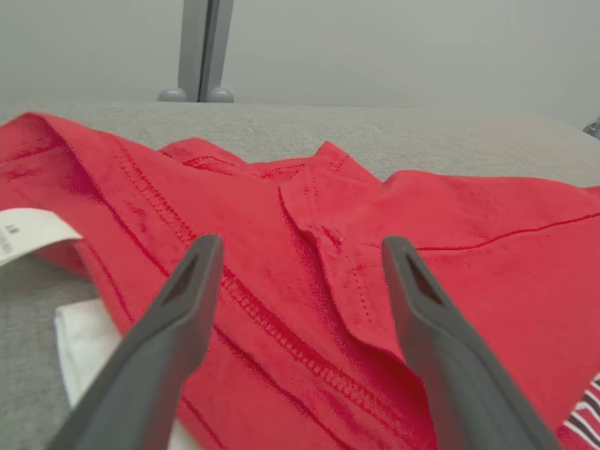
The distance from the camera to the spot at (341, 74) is 27 inches.
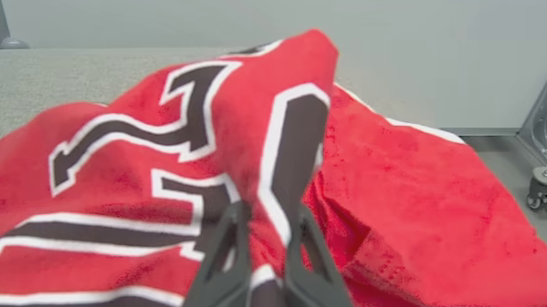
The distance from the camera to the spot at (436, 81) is 33 inches.
